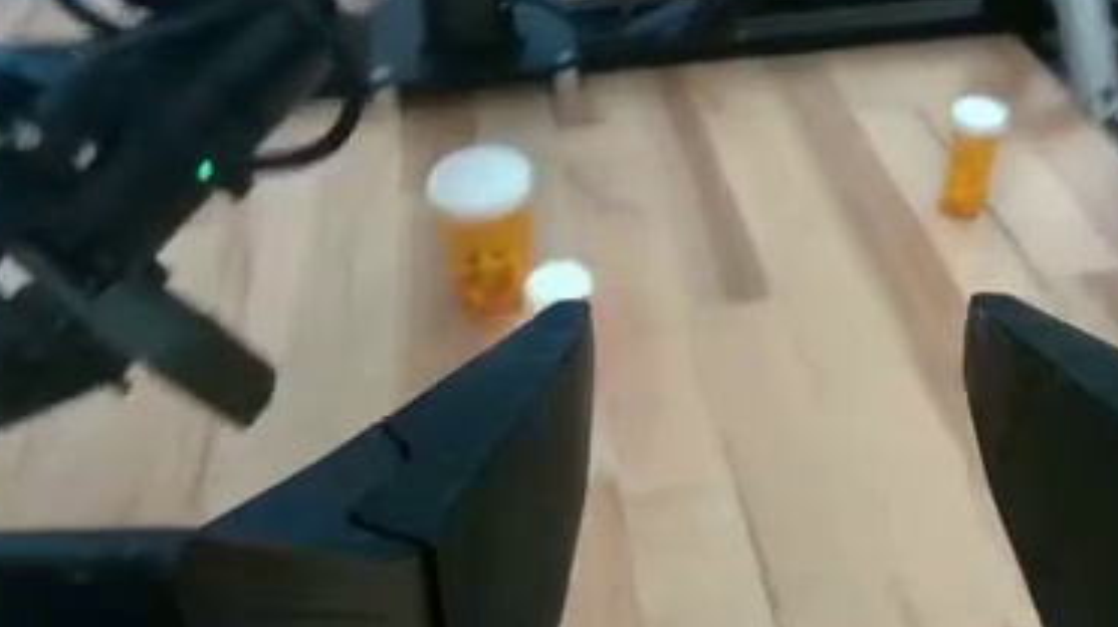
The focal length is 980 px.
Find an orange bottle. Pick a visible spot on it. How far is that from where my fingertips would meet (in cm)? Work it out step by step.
Where the fingertips would meet: at (778, 343), depth: about 11.0 cm
Orange bottle: at (480, 224), depth: about 41.6 cm
Forward = object depth - fingertip depth = 41.6 - 11.0 = 30.6 cm
Right of the fingertips: about -9.8 cm
Down from the fingertips: about 0.3 cm
Straight-line distance = sqrt(forward^2 + right^2 + down^2) = sqrt(30.6^2 + (-9.8)^2 + 0.3^2) = 32.1 cm
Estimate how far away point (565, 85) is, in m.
0.59
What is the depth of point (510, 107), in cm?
58.8
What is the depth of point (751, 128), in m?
0.57
